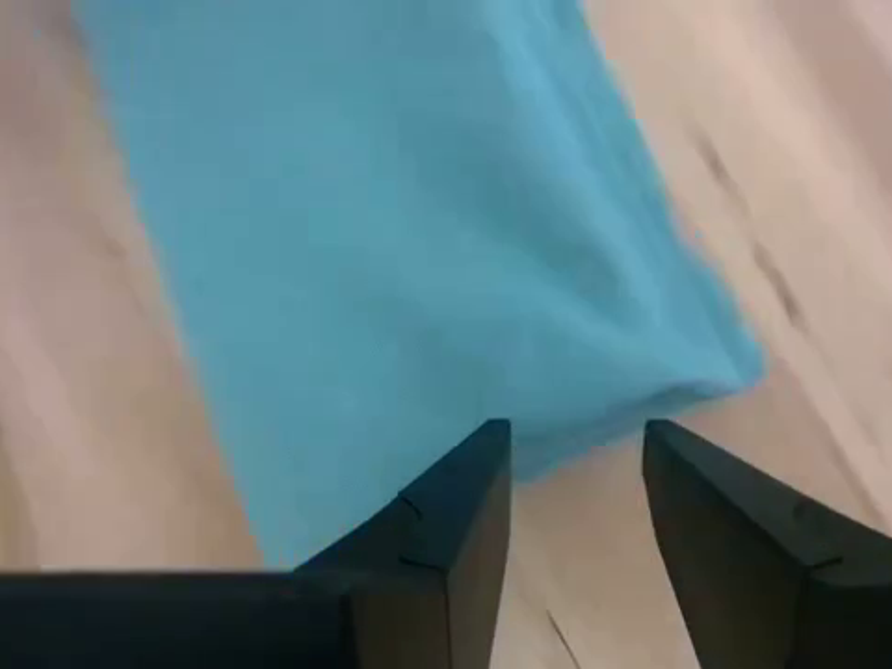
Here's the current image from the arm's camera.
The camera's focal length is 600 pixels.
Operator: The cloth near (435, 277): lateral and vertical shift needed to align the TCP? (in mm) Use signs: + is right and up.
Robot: [-33, 16]
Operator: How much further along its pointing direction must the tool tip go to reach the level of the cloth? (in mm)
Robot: 57
